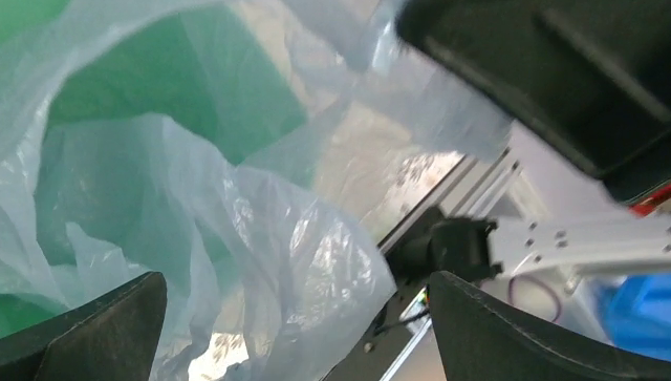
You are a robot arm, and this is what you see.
Prompt: Need to know how much deeper the spot at pixel (599, 202) is than the spot at pixel (132, 330). Answer in a sentence.
Response: From the camera, the spot at pixel (599, 202) is more distant than the spot at pixel (132, 330) by 63.7 cm.

Prompt: Need to know how much deeper the spot at pixel (396, 343) is than the spot at pixel (413, 19). Answer in a sentence.
Response: From the camera, the spot at pixel (396, 343) is more distant than the spot at pixel (413, 19) by 45.9 cm.

Prompt: Need to know how much deeper the spot at pixel (338, 164) is than the spot at pixel (58, 361). Answer in a sentence.
Response: From the camera, the spot at pixel (338, 164) is more distant than the spot at pixel (58, 361) by 52.6 cm.

Prompt: Checking: how far is the spot at pixel (392, 233) from my camera right now? Answer in a sentence.
Response: From where the picture was taken, the spot at pixel (392, 233) is about 62.6 cm away.

Prompt: Could you work out the distance between the spot at pixel (396, 343) and the spot at pixel (413, 19)? Answer in a sentence.
Response: The distance separating the spot at pixel (396, 343) and the spot at pixel (413, 19) is roughly 52.2 cm.

